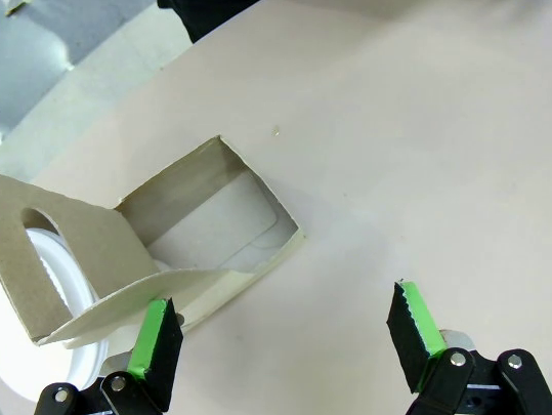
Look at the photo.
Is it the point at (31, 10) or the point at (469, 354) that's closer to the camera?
The point at (469, 354)
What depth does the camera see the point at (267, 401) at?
0.29 metres
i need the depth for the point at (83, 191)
0.35 metres
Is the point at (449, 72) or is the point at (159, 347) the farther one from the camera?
The point at (449, 72)
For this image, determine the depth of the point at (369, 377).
0.28 metres
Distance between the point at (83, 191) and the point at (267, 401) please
0.28 metres
